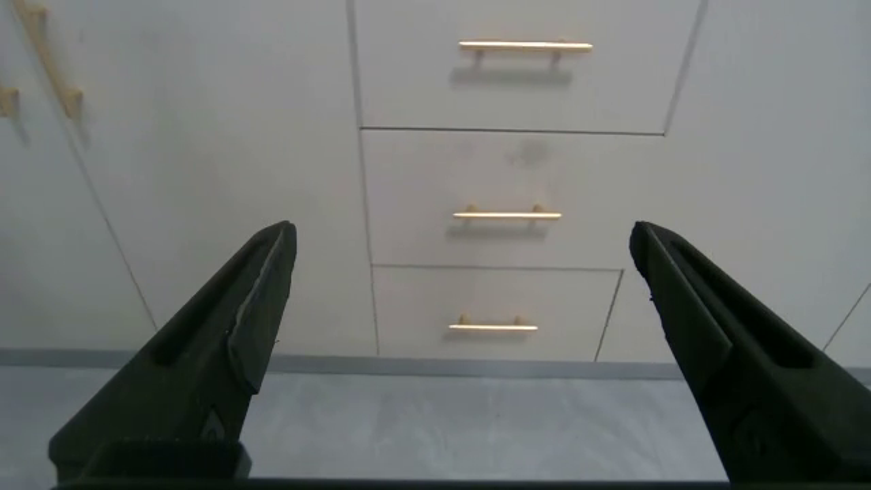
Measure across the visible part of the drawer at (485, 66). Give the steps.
Actual span: about 38.6 cm
Edges: (359, 66), (681, 66)
Span in pixels = 681 - 359 = 322 px
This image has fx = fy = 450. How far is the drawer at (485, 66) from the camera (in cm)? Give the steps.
Depth = focal length * actual span / span in pixels = 450 * 38.6 / 322 = 53.9 cm
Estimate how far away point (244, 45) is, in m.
0.526
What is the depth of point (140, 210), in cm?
66.5
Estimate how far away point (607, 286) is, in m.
0.737
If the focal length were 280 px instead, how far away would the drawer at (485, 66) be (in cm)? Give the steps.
Depth = focal length * actual span / span in pixels = 280 * 38.6 / 322 = 33.6 cm
